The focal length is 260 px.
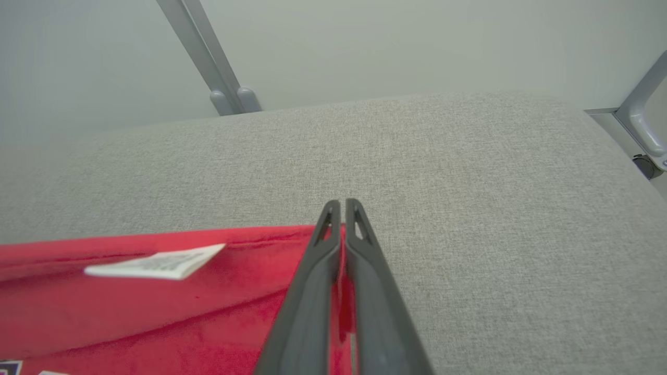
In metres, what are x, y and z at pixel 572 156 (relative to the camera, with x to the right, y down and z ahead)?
(0.217, -0.027, 0.225)

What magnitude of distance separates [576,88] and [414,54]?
1.328ft

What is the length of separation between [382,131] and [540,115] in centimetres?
16.7

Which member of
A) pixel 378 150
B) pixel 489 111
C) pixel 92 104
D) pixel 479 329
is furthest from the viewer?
pixel 92 104

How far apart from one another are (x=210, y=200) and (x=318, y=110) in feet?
0.520

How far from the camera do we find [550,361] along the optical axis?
13.9 centimetres

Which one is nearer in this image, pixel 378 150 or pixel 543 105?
pixel 378 150

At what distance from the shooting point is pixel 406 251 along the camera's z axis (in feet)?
0.603

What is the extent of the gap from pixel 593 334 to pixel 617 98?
0.766m

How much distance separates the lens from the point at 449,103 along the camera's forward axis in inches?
11.33

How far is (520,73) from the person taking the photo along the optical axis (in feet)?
1.820

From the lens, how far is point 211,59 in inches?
21.62

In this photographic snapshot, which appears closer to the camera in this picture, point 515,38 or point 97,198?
point 97,198

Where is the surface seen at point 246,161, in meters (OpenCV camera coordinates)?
(-0.088, -0.025, 0.259)

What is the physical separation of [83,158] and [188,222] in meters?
0.212

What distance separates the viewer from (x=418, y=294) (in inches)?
6.55

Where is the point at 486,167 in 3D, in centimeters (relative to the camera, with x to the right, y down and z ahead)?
(13.4, -1.6, 22.2)

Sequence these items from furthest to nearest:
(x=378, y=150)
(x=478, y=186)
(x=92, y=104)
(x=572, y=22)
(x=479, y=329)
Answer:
(x=92, y=104)
(x=572, y=22)
(x=378, y=150)
(x=478, y=186)
(x=479, y=329)

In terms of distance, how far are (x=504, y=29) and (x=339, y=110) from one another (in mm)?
429

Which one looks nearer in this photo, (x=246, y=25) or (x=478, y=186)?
(x=478, y=186)

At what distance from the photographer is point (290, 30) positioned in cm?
49.7

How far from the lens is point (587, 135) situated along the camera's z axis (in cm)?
24.4

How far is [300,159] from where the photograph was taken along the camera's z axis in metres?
0.252
